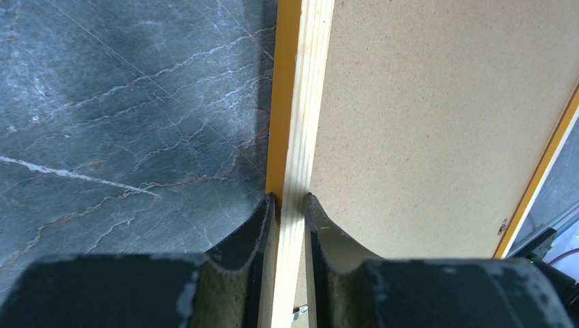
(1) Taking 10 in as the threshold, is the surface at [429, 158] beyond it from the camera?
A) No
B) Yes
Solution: A
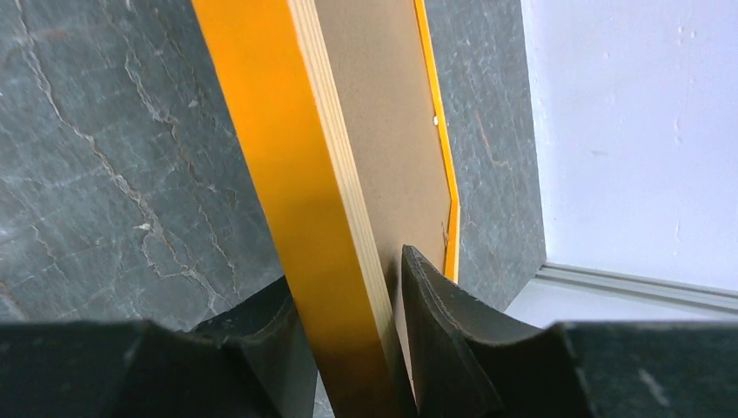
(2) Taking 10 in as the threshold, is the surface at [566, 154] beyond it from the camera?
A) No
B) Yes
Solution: B
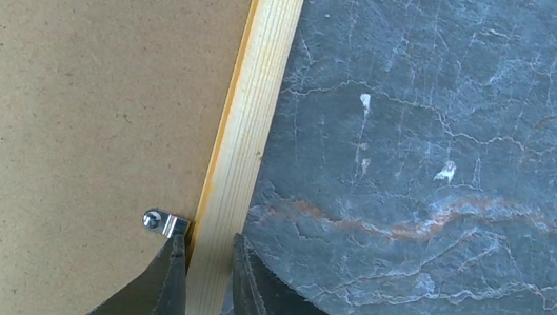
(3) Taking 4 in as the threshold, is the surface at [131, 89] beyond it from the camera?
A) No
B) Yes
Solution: B
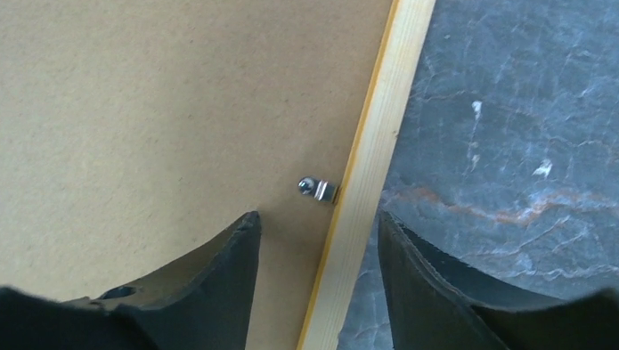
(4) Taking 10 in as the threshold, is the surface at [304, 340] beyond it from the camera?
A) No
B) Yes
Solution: A
